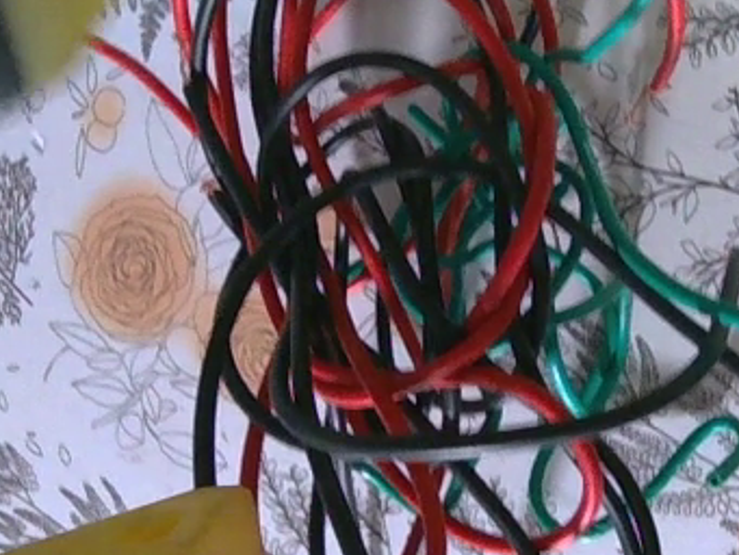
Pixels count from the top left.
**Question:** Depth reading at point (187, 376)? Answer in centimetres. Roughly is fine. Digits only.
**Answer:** 23

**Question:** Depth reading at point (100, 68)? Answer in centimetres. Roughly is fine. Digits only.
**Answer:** 24

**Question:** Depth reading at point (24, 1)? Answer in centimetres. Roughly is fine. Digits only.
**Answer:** 8

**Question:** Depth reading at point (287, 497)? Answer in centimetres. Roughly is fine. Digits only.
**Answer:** 22

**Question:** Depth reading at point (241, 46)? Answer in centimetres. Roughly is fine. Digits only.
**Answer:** 22

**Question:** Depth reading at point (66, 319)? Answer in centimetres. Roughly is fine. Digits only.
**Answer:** 24

